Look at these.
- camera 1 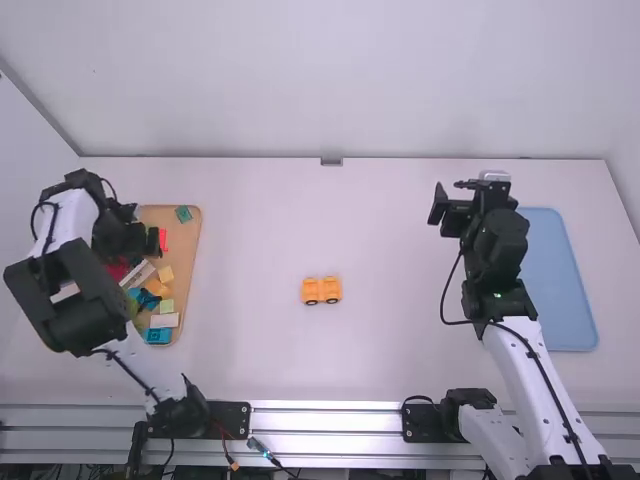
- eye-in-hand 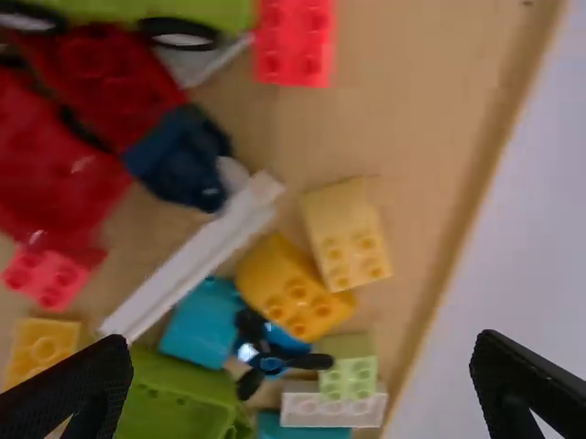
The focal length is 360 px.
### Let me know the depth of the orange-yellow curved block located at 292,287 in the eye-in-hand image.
Its depth is about 17.4 cm.

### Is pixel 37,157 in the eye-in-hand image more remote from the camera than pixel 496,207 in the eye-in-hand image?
no

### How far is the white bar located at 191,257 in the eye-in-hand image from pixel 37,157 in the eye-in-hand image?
Best guess: 7.6 cm.

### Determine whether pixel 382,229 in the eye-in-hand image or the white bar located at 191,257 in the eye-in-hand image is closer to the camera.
Closer: the white bar located at 191,257 in the eye-in-hand image

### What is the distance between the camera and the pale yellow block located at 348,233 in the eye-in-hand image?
Roughly 16.5 cm from the viewpoint.

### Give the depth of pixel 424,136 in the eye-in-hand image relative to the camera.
The depth is 16.6 cm.

